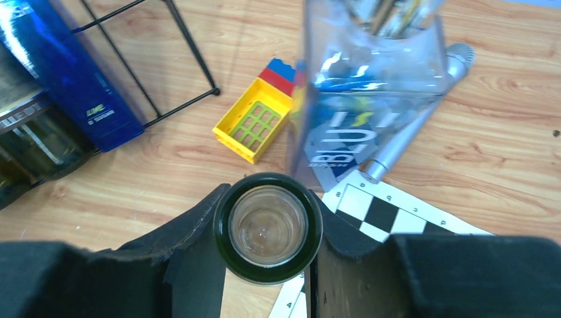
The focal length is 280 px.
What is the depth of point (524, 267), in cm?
3.2
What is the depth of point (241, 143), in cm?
38.9
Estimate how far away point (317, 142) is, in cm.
17.3
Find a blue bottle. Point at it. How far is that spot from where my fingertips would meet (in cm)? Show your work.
Where the fingertips would meet: at (266, 191), depth ≈ 14.9 cm
Blue bottle: at (42, 42), depth ≈ 27.6 cm
Forward = object depth − fingertip depth = 27.6 − 14.9 = 12.7 cm
Right of the fingertips ≈ -22.5 cm
Down from the fingertips ≈ -13.0 cm
Total distance = √(forward² + right² + down²) = √(12.7² + (-22.5)² + (-13.0)²) = 28.9 cm
